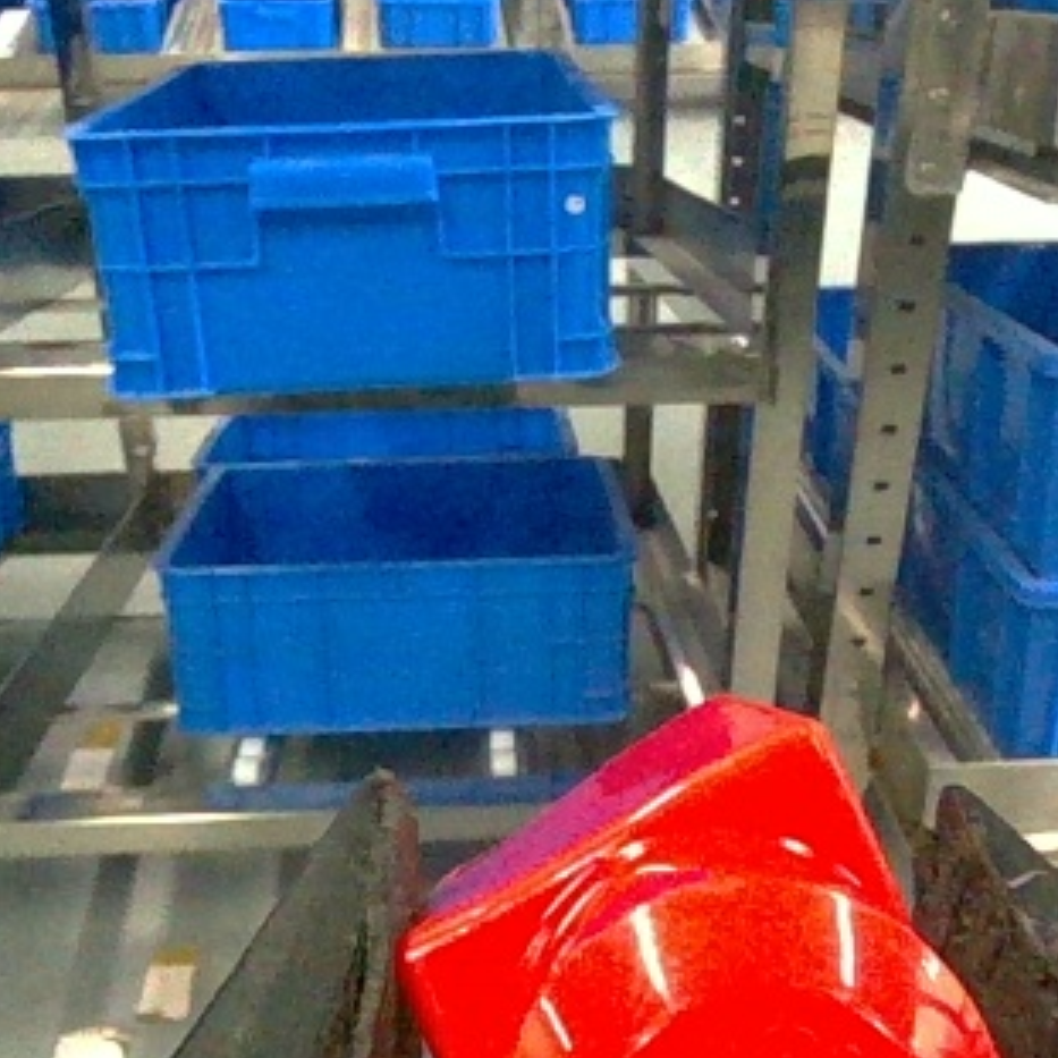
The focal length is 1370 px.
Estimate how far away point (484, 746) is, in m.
1.304
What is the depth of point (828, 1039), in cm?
7.1
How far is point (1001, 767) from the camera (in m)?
1.061
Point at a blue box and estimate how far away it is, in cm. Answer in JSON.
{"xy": [318, 226], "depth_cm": 81.1}
